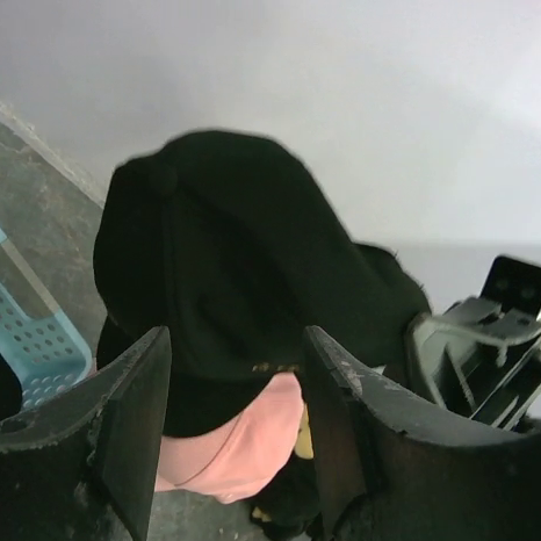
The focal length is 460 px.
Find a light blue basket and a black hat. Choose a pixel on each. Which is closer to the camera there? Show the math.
Light blue basket: pixel (47, 353), depth: about 45.0 cm
Black hat: pixel (223, 244), depth: about 22.1 cm
Compare the depths: 22.1 < 45.0
Closer: black hat
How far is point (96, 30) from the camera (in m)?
0.45
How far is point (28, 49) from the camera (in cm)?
46.6
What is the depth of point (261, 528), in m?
0.77
